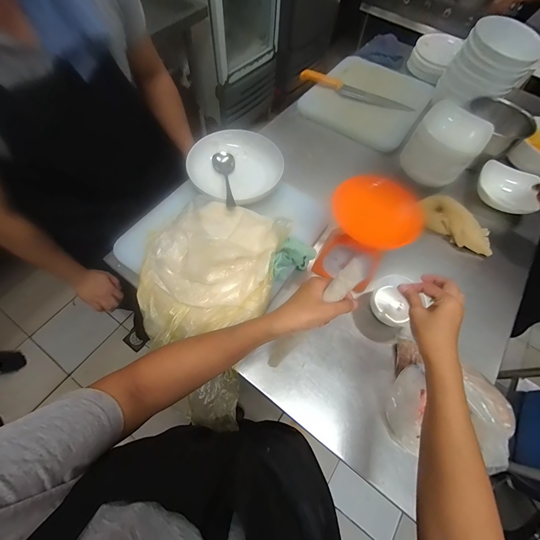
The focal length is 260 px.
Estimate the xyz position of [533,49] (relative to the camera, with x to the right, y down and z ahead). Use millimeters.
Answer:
(661, -554, 655)

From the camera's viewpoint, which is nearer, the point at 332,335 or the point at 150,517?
the point at 150,517

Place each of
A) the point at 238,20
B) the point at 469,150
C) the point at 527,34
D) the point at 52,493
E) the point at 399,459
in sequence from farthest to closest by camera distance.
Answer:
the point at 238,20, the point at 527,34, the point at 469,150, the point at 399,459, the point at 52,493

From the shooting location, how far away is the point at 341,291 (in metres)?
0.344

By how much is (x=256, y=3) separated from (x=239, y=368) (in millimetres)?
1879

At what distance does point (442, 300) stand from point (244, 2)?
5.978 feet

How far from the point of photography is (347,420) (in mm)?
463

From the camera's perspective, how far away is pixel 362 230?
45.7 cm

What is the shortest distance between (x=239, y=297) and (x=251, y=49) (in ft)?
5.611

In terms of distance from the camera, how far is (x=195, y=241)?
1.575 feet

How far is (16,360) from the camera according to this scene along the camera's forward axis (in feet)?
3.932

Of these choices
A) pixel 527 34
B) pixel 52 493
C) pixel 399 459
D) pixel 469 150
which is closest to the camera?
pixel 52 493

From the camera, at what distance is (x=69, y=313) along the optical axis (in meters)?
1.313

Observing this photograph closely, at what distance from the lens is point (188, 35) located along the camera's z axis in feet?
3.895

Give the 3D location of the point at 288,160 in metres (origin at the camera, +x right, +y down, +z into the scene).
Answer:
(0.053, -0.314, 0.747)

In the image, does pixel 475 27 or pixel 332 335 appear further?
pixel 475 27

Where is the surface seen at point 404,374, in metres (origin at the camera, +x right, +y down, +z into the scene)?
(0.228, 0.178, 0.443)

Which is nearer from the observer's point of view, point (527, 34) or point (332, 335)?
point (332, 335)

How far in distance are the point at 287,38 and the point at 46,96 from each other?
5.716 feet

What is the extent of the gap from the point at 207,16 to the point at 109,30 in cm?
100.8

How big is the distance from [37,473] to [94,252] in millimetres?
708

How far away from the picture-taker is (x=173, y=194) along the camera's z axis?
617 mm

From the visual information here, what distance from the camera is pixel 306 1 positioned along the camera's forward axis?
1.592 metres
